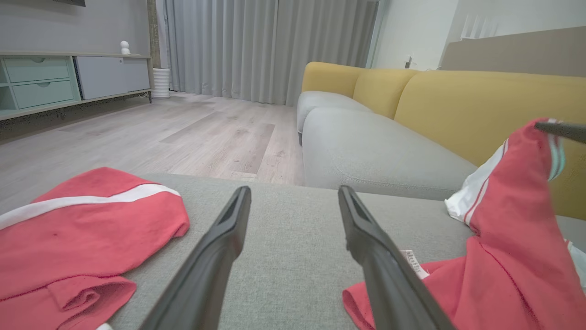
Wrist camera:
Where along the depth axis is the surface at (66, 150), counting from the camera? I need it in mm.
1228
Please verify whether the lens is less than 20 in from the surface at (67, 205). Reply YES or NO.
YES
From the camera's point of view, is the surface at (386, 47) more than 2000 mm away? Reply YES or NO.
YES
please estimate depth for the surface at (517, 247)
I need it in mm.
228
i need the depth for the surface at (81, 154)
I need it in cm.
121.3
